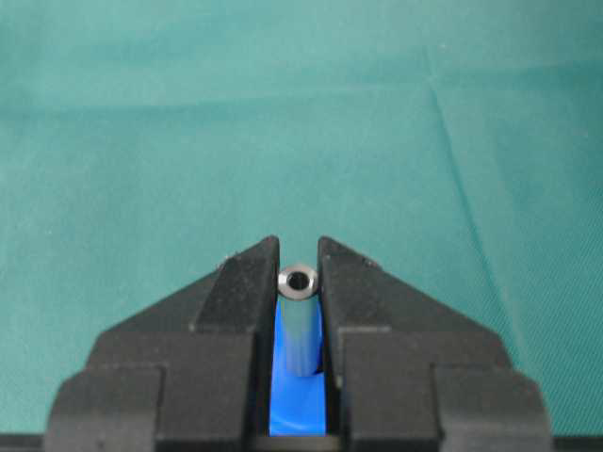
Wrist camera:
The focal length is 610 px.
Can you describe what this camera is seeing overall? Two dark gripper fingers reach in from the bottom of the view, with a small pale cylindrical piece that has a dark hole in its end between their tips. A bright blue object sits just below and behind it. The background is a teal-green cloth with visible creases.
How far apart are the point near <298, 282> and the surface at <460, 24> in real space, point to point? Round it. 26 centimetres
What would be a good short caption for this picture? A dark gripper with a small pale cylinder between its fingertips over a creased green cloth.
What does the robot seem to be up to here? It seems to be gripping or about to grip a small pale cylindrical piece, perhaps to pick it up or place it.
